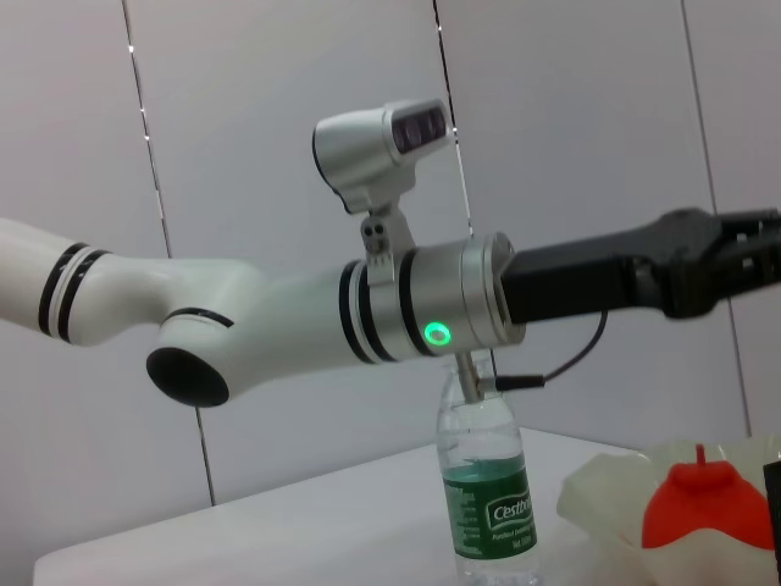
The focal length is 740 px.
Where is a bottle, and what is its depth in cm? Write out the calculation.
Pixel: (478, 434)
Endpoints: (444, 485), (525, 472)
Apparent span = √((525 − 444)² + (485 − 472)²) = 82 px
True span ≈ 5.6 cm
Distance = focal length × true span ÷ apparent span = 740 × 5.6 ÷ 82 = 50.5 cm
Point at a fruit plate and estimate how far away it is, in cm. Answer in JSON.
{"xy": [605, 497], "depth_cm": 55.2}
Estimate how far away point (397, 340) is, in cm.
41.7
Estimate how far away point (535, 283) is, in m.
0.390
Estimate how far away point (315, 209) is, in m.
0.935
